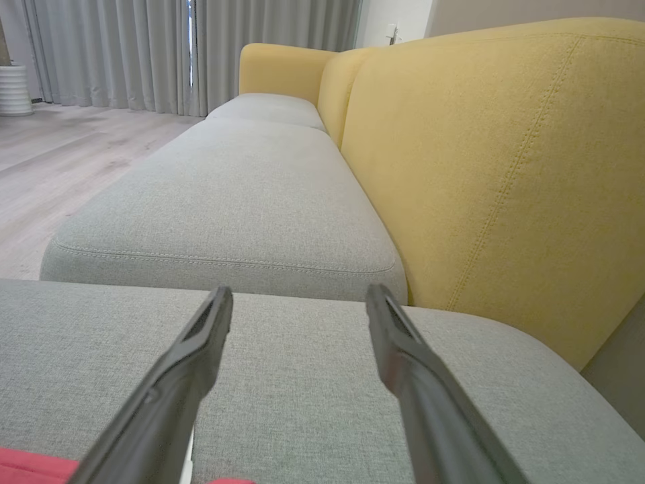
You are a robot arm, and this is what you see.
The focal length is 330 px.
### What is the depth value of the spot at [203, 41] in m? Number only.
3.03

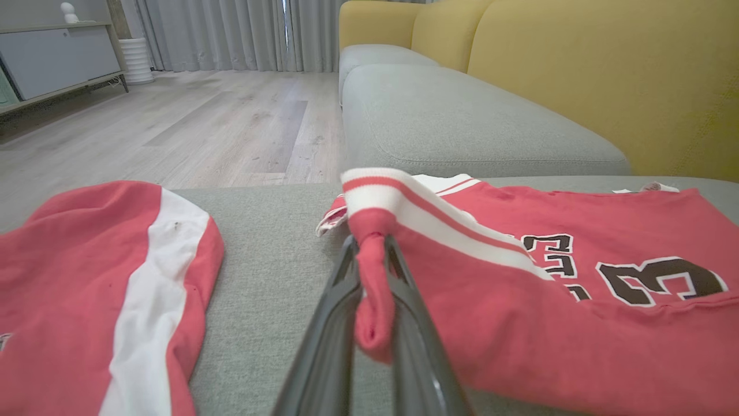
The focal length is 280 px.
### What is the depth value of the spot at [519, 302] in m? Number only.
0.13

